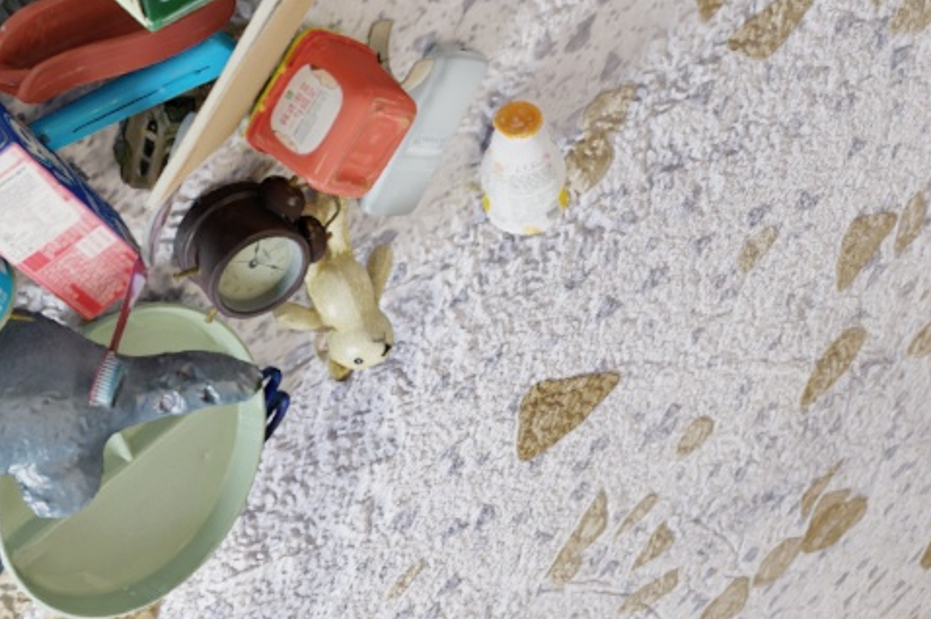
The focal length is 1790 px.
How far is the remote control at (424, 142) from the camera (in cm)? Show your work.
Opposite edges: (462, 46), (377, 218)
Real span across the view ≈ 13.6 cm
Span in pixels = √((462 - 377)² + (218 - 46)²) = 192 px
Depth = focal length · real span / span in pixels = 1790 · 13.6 / 192 = 126.8 cm
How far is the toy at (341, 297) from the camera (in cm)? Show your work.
Opposite edges: (333, 198), (333, 380)
Real span across the view ≈ 13.0 cm
Span in pixels = 380 - 198 = 182 px
Depth = focal length · real span / span in pixels = 1790 · 13.0 / 182 = 127.9 cm
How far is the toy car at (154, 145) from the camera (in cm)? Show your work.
Opposite edges: (195, 89), (137, 189)
Real span across the view ≈ 7.1 cm
Span in pixels = √((195 - 137)² + (189 - 89)²) = 116 px
Depth = focal length · real span / span in pixels = 1790 · 7.1 / 116 = 109.6 cm
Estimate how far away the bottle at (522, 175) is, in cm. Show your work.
Opposite edges: (522, 99), (522, 235)
Real span across the view ≈ 10.1 cm
Span in pixels = 235 - 99 = 136 px
Depth = focal length · real span / span in pixels = 1790 · 10.1 / 136 = 132.9 cm
